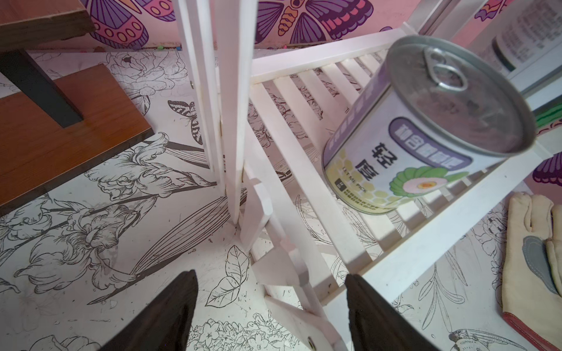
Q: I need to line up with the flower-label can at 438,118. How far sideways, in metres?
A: 0.071 m right
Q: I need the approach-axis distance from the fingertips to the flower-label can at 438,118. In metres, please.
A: 0.023 m
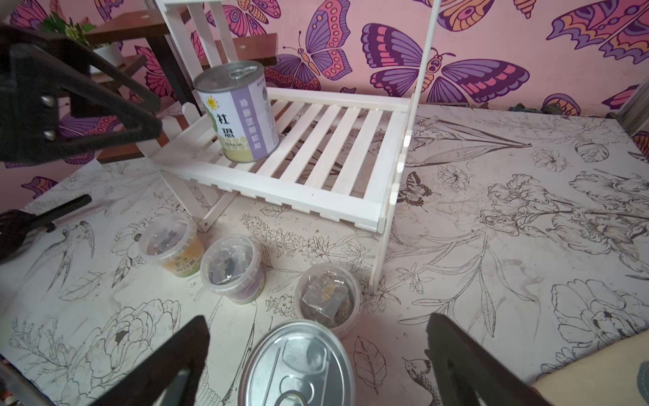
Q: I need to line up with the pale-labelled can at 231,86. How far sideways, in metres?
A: 0.087 m left
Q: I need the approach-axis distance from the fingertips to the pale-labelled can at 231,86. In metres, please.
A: 0.179 m
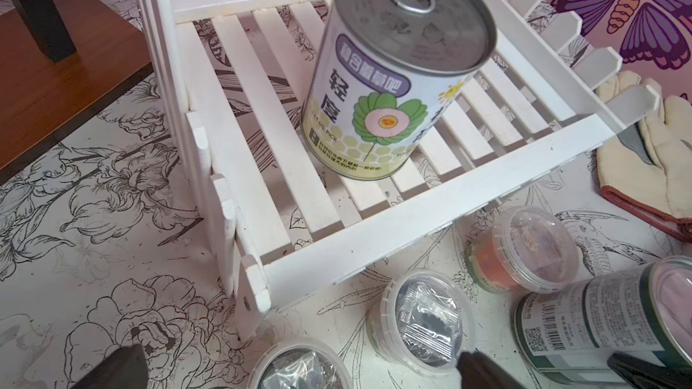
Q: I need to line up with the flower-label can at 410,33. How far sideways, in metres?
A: 0.045 m right
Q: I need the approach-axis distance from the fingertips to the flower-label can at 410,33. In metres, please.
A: 0.087 m
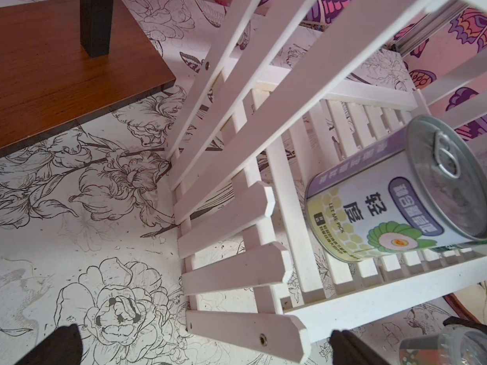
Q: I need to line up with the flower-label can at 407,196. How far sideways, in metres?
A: 0.111 m right
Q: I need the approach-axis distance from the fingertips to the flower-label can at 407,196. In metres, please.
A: 0.067 m
